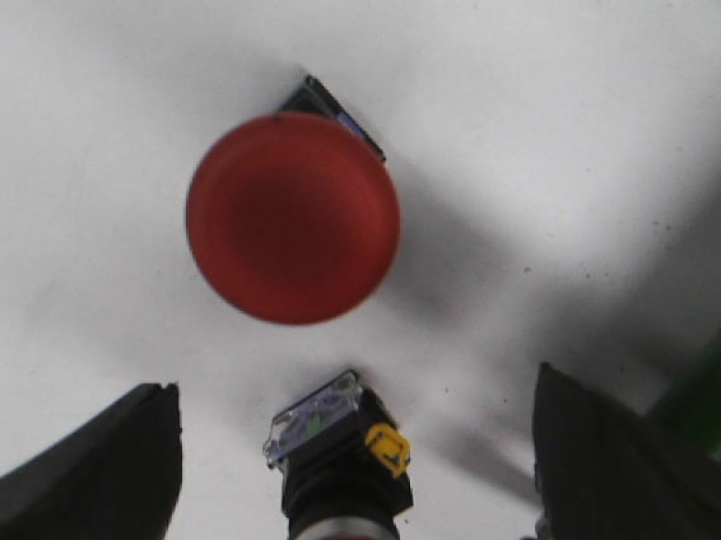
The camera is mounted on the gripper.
**Tell me the distance from the viewpoint to the red button at (294, 215). Measure in inches.**
4.3 inches

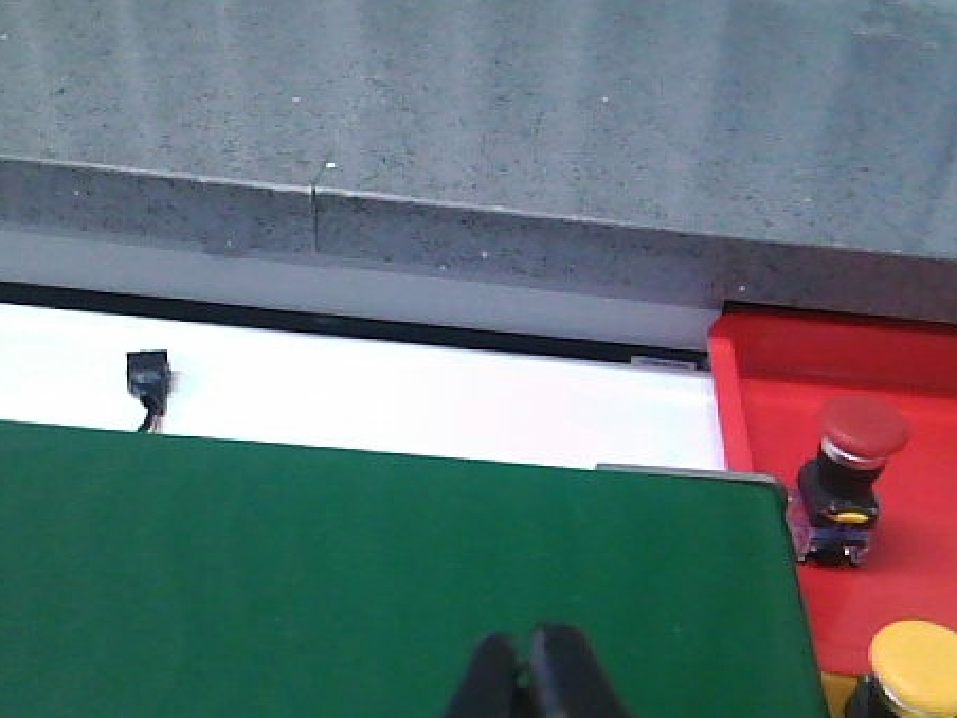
**Tell me the distance from the viewpoint to the green conveyor belt. Measure in inches.**
13.9 inches

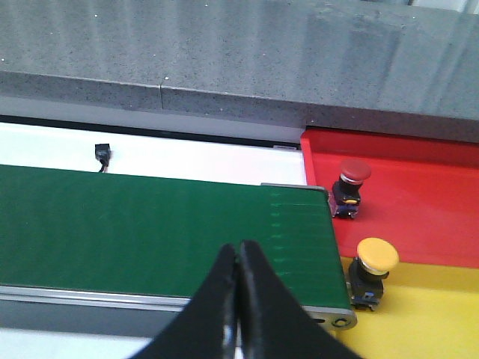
**Tell me the distance from the viewpoint to the green conveyor belt. Measure in inches.**
13.9 inches

